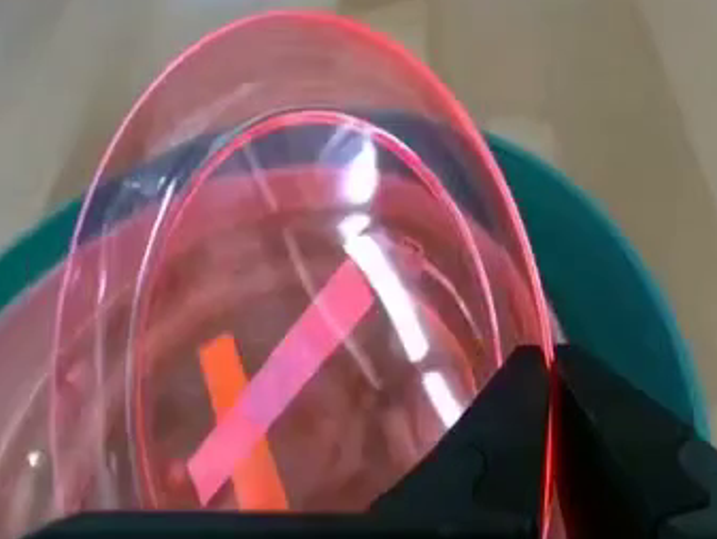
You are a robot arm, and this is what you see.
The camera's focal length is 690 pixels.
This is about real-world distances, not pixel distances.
Quick check: how far is the spot at pixel (560, 237) from the spot at pixel (713, 331)? Round it. Answer: 2 inches
Compute the depth of the spot at pixel (143, 461) in camera coordinates. Round it. Answer: 7 inches
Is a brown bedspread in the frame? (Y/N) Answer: N
Find an orange strip and give the pixel. Answer: (224, 390)
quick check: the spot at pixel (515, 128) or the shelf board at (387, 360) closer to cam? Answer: shelf board not found
